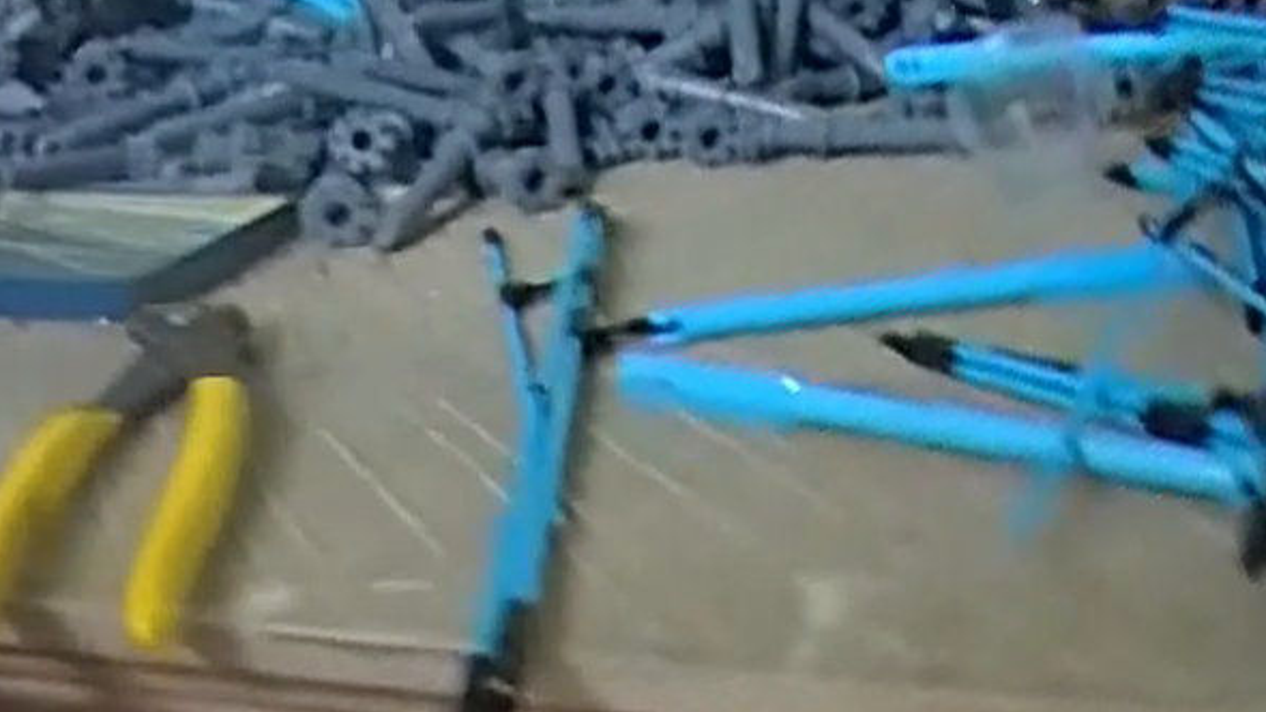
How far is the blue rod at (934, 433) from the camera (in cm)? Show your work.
Endpoints: (616, 372), (1251, 478)
Real span ≈ 13.3 cm
Span in the image = √((1251 − 616)² + (478 − 372)²) = 644 px
Focal length ≈ 1670 px
Depth = focal length × real span ÷ span in the image = 1670 × 13.3 ÷ 644 = 34.5 cm
